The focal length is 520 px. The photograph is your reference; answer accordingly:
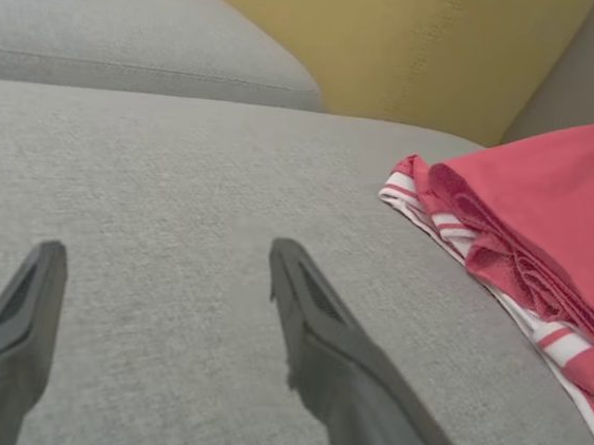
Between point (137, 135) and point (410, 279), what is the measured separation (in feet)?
0.506

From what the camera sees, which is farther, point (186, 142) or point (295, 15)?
point (295, 15)

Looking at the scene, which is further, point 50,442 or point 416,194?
point 416,194

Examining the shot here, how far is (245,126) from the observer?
355mm

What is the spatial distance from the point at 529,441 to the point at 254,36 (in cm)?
60.9

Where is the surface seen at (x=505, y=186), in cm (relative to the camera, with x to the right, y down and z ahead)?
(10.3, -1.9, 29.5)

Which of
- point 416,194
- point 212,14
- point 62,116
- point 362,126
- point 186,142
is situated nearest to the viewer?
point 62,116

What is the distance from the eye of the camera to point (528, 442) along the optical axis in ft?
0.670

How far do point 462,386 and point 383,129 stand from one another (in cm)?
33.0

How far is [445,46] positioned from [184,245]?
1.946 ft

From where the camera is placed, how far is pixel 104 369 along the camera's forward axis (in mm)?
138

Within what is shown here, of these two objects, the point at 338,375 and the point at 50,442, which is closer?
the point at 338,375

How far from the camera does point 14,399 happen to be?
0.069 metres

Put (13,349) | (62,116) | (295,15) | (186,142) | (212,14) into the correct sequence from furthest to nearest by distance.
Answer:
1. (295,15)
2. (212,14)
3. (186,142)
4. (62,116)
5. (13,349)

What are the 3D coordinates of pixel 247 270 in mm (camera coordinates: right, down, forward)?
(-20, 19, 205)

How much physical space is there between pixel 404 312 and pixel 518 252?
7.8cm

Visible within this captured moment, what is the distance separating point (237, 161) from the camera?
0.939 ft

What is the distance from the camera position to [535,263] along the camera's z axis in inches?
10.69

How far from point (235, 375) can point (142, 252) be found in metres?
0.058

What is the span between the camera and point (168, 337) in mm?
159

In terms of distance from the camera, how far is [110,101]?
310 mm

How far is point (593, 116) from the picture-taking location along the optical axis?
85.7 cm

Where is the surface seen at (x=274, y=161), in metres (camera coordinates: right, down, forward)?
(-0.013, -0.036, 0.308)
